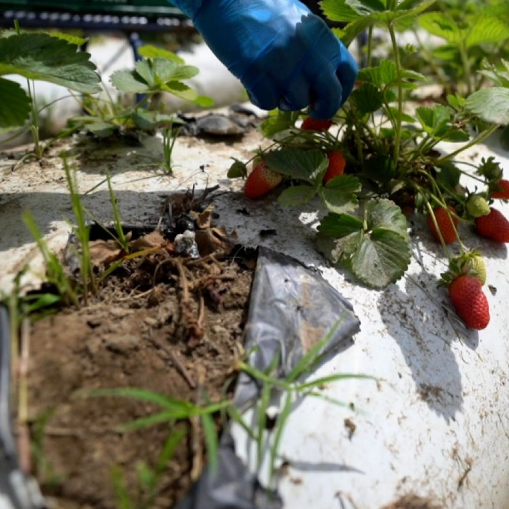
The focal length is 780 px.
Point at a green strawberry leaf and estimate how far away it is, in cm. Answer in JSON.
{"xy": [43, 62], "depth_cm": 50.0}
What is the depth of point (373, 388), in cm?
48.9
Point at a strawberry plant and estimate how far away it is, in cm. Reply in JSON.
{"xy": [146, 90], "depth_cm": 65.1}
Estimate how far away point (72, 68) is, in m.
0.51
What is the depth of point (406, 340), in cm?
53.0
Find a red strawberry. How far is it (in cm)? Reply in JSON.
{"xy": [470, 301], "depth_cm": 55.6}
